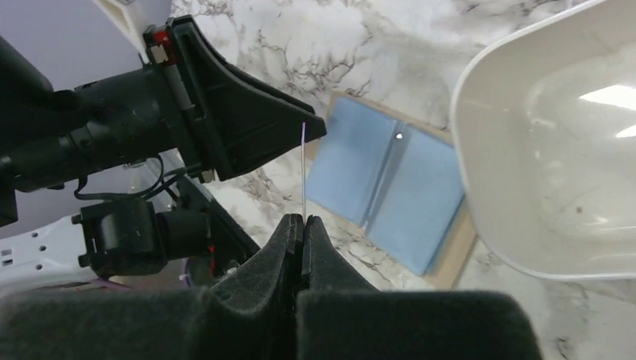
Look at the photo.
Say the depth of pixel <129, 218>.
411 mm

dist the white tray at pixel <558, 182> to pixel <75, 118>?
282 mm

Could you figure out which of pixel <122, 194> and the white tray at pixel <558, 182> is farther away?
pixel <122, 194>

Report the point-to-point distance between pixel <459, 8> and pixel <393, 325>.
269 mm

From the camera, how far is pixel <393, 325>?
32 mm

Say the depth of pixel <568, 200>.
212 mm

